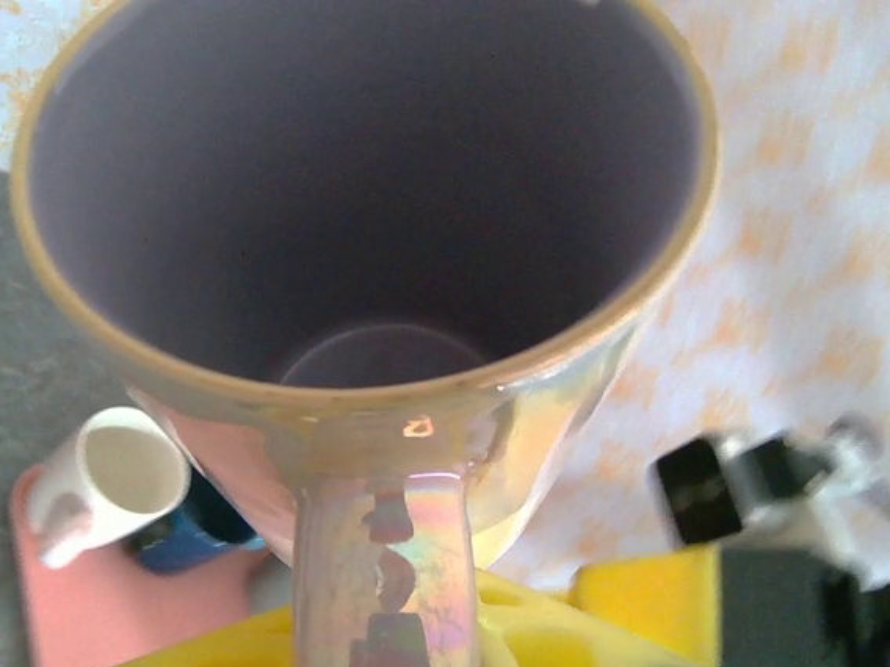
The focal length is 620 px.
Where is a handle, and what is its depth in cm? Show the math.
Position in the image: (386, 650)
Endpoints: (296, 615), (476, 610)
Apparent span = √((476 - 296)² + (615 - 610)²) = 180 px
Real span ≈ 1.8 cm
Distance = focal length · real span / apparent span = 620 · 1.8 / 180 = 6.2 cm
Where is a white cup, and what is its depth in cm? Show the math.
Position in the image: (118, 473)
Endpoints: (73, 434), (127, 535)
Apparent span = √((127 - 73)² + (535 - 434)²) = 115 px
Real span ≈ 7.5 cm
Distance = focal length · real span / apparent span = 620 · 7.5 / 115 = 40.4 cm
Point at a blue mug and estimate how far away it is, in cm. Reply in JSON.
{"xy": [185, 544], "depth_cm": 45.5}
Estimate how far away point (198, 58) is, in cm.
9.8
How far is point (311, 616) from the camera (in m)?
0.062
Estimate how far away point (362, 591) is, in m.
0.061
